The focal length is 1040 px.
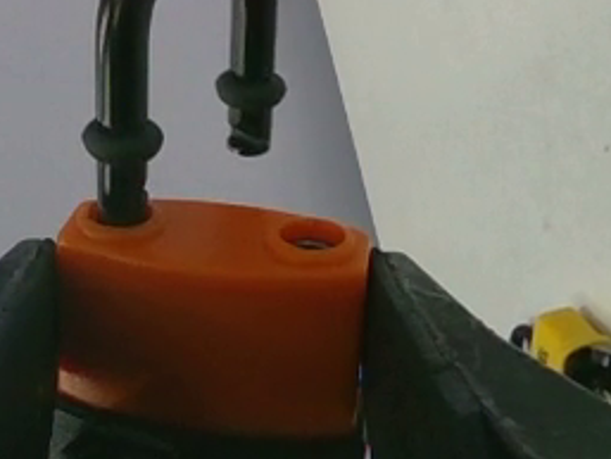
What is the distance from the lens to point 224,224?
5.68 inches

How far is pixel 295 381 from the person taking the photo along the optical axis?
136mm

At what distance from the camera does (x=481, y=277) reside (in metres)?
0.625

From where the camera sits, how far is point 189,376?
137mm

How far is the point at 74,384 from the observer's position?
0.139 m

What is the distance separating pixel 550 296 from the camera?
55.8cm

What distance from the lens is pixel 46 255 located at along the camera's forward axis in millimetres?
133

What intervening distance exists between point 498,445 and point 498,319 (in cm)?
54.7

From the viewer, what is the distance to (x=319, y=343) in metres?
0.134

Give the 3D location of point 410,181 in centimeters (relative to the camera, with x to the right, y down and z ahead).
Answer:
(6.8, -3.2, 68.7)

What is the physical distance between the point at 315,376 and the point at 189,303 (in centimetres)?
1.9

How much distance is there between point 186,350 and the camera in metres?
0.136

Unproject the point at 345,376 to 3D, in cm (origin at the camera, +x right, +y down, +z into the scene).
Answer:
(0.5, 1.9, 13.7)

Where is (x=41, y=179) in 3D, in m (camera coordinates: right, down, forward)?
(-0.192, -0.036, 0.738)
